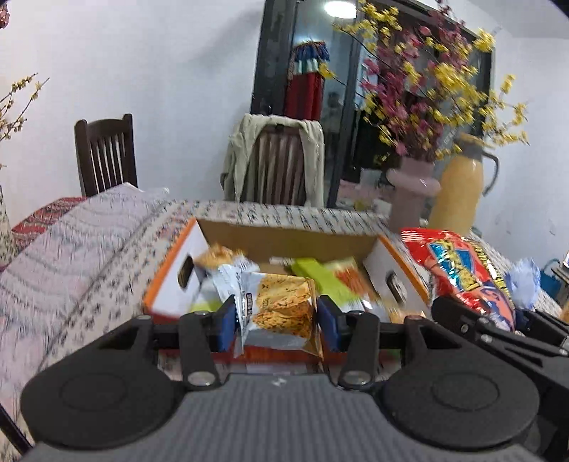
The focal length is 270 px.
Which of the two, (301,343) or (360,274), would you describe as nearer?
(301,343)

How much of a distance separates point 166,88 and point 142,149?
17.11 inches

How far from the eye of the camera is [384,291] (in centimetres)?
39.1

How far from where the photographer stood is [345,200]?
3090 millimetres

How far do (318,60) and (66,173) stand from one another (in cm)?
135.1

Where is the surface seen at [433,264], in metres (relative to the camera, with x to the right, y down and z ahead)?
(0.116, 0.022, 0.177)

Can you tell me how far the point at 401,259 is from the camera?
0.374m

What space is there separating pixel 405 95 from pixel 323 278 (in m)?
0.486

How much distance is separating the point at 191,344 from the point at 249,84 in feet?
6.600

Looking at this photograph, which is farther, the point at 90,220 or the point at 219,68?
the point at 219,68

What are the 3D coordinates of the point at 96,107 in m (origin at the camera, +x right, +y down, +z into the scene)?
(-0.713, -0.500, 0.760)

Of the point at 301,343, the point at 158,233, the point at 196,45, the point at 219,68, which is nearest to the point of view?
the point at 301,343

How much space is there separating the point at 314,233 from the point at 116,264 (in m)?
0.343

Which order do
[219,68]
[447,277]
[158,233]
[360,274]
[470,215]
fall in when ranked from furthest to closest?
1. [219,68]
2. [470,215]
3. [158,233]
4. [360,274]
5. [447,277]

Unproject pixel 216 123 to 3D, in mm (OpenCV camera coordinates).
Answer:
(-453, -792, 1722)

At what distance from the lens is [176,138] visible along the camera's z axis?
5.278 ft

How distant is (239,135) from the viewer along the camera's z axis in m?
1.314

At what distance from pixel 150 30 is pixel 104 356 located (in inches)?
59.68

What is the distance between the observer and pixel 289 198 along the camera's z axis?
1489 millimetres

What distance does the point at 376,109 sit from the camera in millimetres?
572

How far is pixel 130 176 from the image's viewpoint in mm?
1064

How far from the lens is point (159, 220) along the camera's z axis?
55.7 cm

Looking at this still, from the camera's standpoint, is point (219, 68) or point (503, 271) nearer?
point (503, 271)
